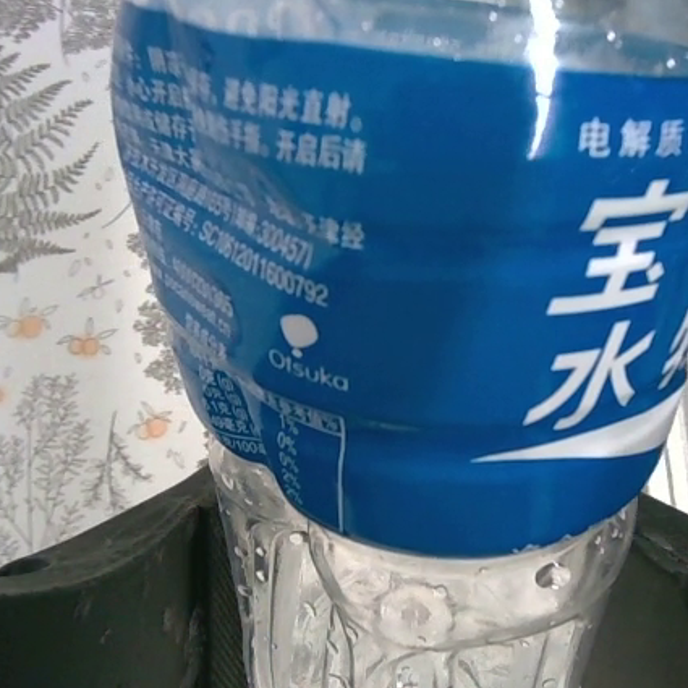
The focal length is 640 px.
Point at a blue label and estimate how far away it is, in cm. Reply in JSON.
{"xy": [436, 271], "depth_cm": 5.5}
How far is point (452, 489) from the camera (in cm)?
6.6
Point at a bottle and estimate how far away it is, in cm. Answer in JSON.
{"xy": [436, 206], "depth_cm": 5.3}
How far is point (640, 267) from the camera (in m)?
0.060
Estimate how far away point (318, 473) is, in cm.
6.9
